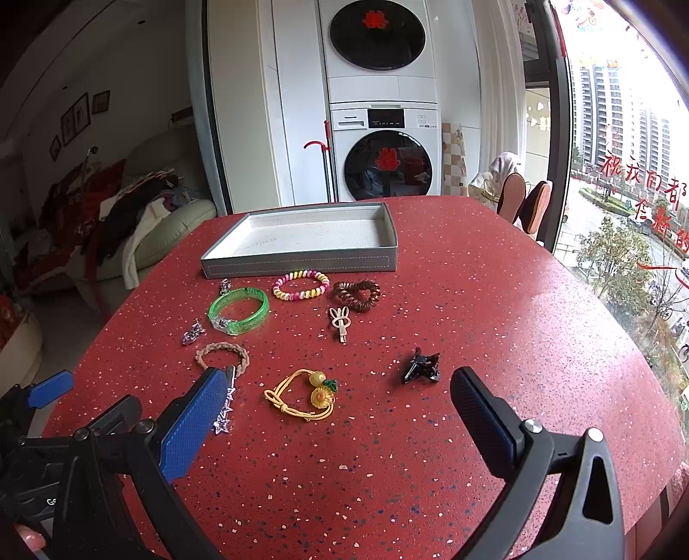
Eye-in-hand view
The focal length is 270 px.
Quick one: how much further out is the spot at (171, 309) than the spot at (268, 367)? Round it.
Just about 9 cm.

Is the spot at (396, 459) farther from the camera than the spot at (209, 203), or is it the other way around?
The spot at (209, 203) is farther.

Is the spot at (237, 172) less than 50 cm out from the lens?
No

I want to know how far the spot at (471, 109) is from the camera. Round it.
The depth is 119 cm.

